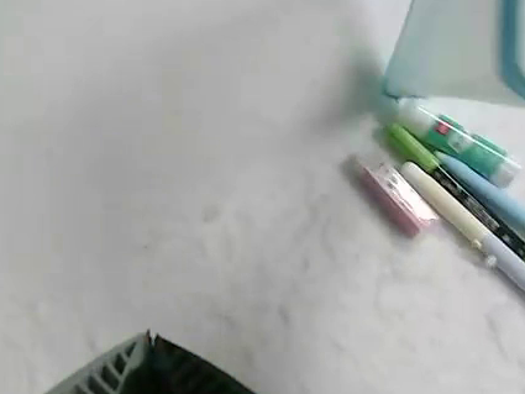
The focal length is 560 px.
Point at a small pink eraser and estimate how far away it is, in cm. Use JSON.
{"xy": [399, 199], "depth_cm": 34.4}
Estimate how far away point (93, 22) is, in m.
0.419
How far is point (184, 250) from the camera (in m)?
0.346
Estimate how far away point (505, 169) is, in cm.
34.3
